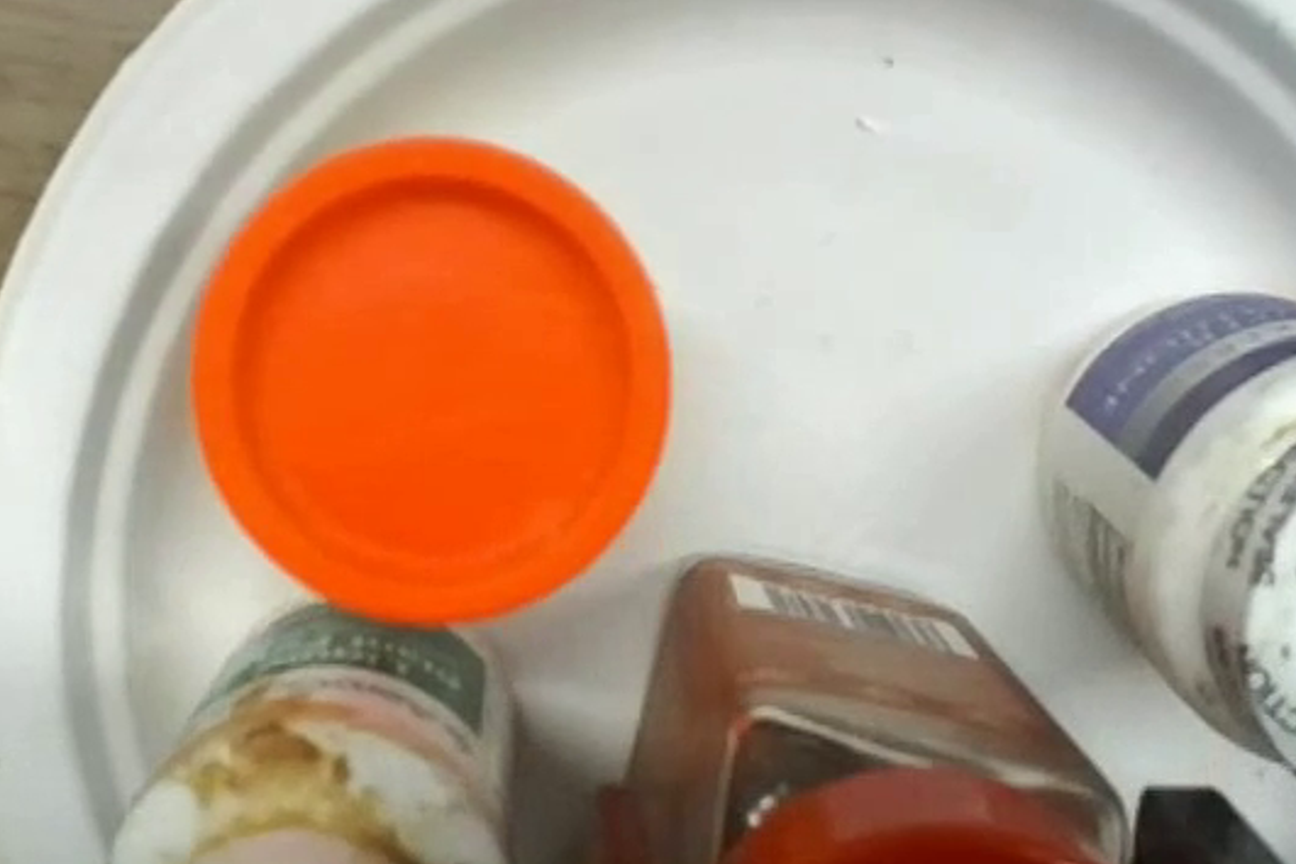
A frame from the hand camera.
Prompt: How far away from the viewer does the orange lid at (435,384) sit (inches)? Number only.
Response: 7.4

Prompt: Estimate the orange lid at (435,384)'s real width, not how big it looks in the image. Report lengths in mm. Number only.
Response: 51

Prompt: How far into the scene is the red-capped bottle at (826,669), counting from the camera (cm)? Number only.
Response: 19.1

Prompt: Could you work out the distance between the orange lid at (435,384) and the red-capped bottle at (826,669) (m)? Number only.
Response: 0.051

